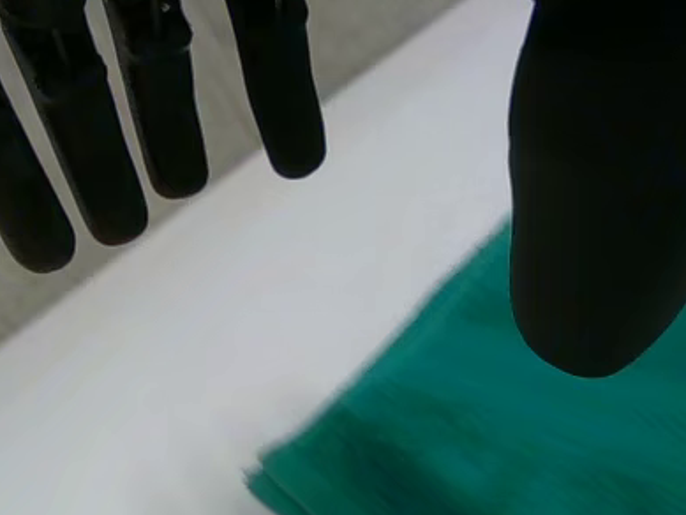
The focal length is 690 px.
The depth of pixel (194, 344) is 44.7 centimetres.
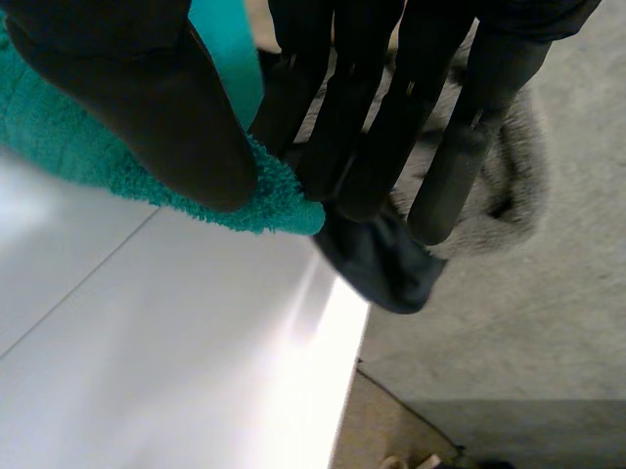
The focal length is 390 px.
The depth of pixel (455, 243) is 20.7 centimetres.
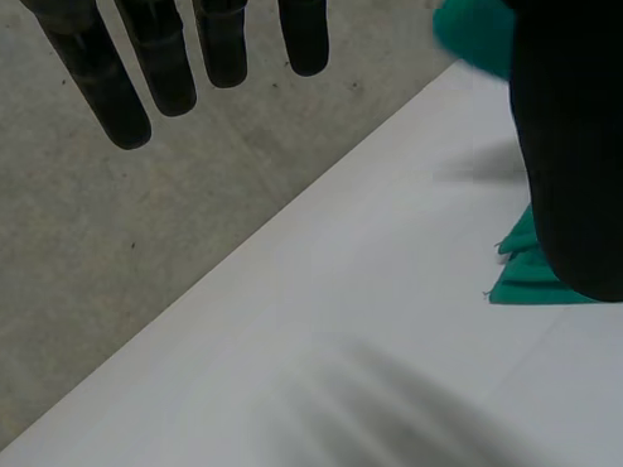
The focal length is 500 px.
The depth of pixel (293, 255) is 59.5 centimetres.
